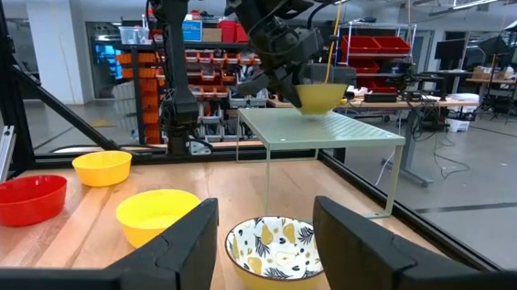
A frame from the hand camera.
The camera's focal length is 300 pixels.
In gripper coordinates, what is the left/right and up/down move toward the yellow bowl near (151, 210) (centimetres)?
left: 14.5 cm; down: 19.3 cm
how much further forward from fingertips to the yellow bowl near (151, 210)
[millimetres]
323 mm
